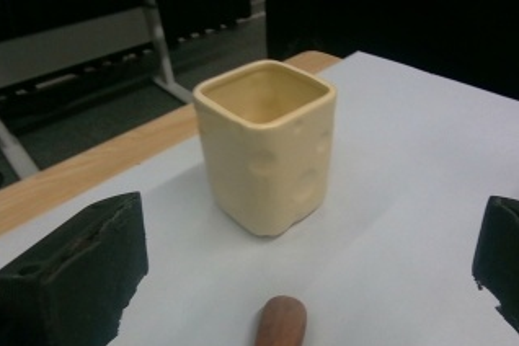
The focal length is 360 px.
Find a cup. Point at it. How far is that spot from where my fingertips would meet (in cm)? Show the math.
Where the fingertips would meet: at (307, 219), depth ≈ 11.4 cm
Cup: at (266, 147), depth ≈ 22.4 cm
Ahead = object depth - fingertip depth = 22.4 - 11.4 = 11.0 cm
Right of the fingertips ≈ -1.6 cm
Down from the fingertips ≈ -3.8 cm
Total distance = √(ahead² + right² + down²) = √(11.0² + (-1.6)² + (-3.8)²) = 11.7 cm
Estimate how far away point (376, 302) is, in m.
0.25
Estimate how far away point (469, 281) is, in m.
0.26
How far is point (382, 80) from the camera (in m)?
0.49
